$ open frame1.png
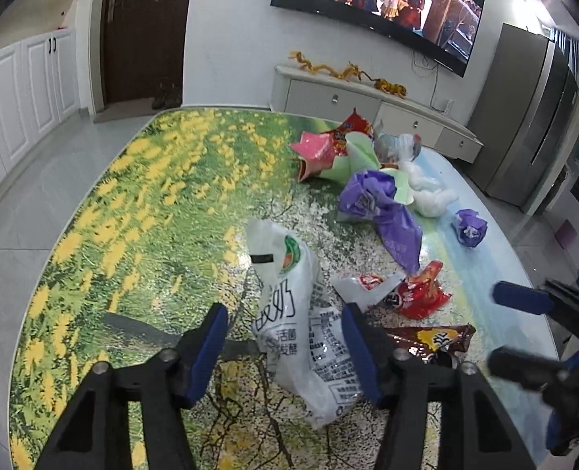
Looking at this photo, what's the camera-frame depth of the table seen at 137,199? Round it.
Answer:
20 centimeters.
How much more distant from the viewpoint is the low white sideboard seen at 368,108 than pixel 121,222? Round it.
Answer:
113 centimeters.
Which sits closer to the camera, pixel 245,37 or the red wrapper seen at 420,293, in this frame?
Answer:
The red wrapper seen at 420,293.
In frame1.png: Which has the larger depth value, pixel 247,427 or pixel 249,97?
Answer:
Pixel 249,97.
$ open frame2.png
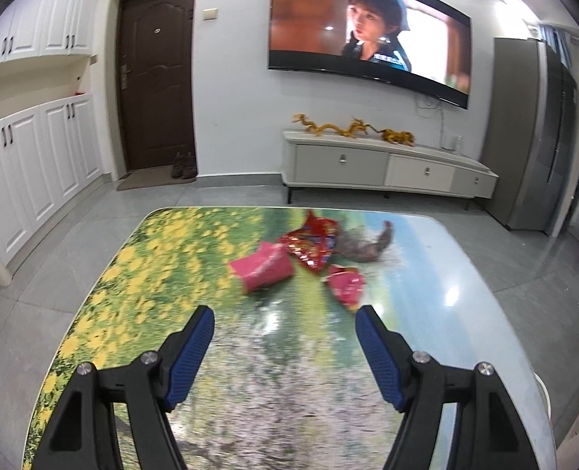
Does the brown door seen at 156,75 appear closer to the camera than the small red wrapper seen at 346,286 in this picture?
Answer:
No.
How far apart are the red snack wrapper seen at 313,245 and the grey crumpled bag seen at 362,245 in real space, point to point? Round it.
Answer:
7 centimeters.
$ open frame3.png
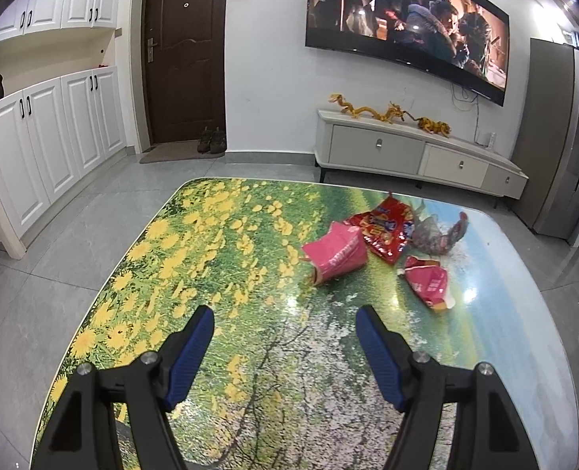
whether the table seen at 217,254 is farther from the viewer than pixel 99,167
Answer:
No.
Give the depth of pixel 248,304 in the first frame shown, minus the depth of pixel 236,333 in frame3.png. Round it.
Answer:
-3 centimeters.
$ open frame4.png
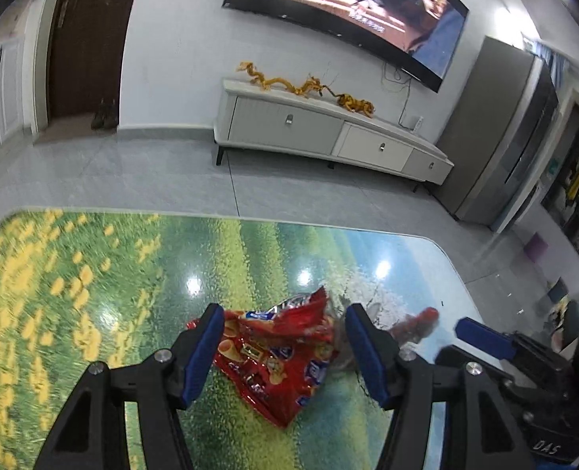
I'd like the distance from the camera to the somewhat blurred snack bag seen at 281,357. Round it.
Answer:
12 centimeters.
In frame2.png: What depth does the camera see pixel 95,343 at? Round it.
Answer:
18 centimeters.
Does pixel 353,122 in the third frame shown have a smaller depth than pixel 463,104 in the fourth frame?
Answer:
Yes.
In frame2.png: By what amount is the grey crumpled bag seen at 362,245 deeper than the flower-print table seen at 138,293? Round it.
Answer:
6 centimeters.
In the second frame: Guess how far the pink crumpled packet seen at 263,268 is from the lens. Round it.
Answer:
26 centimeters.
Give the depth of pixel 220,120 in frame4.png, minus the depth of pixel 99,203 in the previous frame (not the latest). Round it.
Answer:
-16 centimeters.
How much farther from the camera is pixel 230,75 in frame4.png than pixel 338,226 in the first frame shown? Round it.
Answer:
87 centimeters.
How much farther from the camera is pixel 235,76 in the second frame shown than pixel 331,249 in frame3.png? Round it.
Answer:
105 centimeters.
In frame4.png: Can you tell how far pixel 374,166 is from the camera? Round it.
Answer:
148 centimeters.
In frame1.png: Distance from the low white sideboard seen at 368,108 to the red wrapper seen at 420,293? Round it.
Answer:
147 centimeters.
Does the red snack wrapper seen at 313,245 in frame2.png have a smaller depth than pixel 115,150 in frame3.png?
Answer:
Yes.
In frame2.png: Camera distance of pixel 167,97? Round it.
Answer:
173 centimeters.
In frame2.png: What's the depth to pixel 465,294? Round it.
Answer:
27 centimeters.
